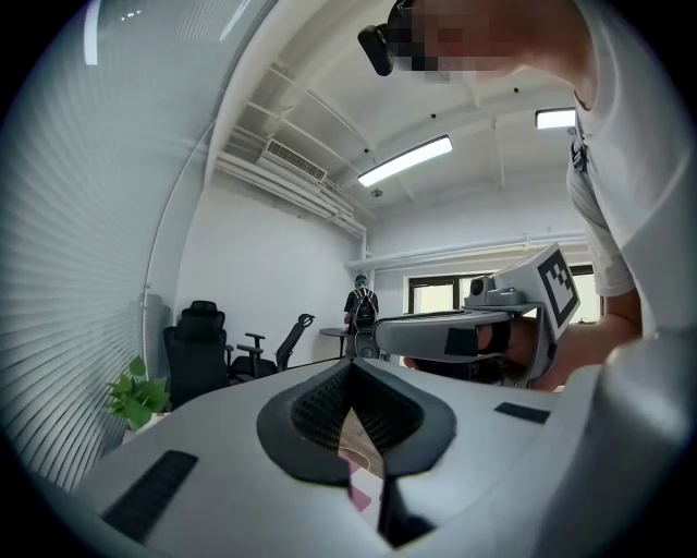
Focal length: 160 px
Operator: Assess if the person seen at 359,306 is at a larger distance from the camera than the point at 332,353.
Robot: no
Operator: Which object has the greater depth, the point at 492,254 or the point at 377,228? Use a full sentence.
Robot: Out of the point at 492,254 and the point at 377,228, the one further from the camera is the point at 377,228.
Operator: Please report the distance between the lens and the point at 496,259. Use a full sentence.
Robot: The estimated depth of the point at 496,259 from the camera is 2.11 m.
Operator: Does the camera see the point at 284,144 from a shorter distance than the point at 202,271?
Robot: no
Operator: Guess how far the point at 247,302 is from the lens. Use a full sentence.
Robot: The distance from the camera to the point at 247,302 is 2.01 m.
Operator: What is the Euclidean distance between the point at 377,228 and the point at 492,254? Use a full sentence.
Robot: A string stretched from the point at 377,228 to the point at 492,254 would measure 2.28 m.
